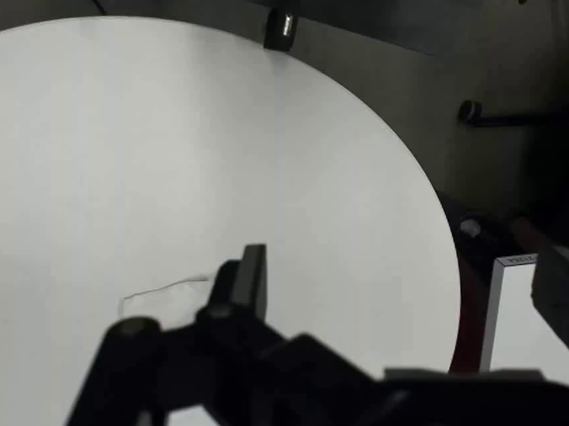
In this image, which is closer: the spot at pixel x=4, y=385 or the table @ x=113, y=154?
The table @ x=113, y=154
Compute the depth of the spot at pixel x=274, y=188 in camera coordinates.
62.4 centimetres
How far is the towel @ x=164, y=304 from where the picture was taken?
66.8 centimetres
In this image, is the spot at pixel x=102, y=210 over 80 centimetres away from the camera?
No
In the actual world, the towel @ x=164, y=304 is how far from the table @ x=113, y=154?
21.3 centimetres
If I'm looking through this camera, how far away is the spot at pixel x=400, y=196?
63.9 centimetres
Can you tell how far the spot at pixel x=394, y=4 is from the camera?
61.3 centimetres
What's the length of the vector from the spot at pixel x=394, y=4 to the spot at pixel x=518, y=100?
113.8 centimetres
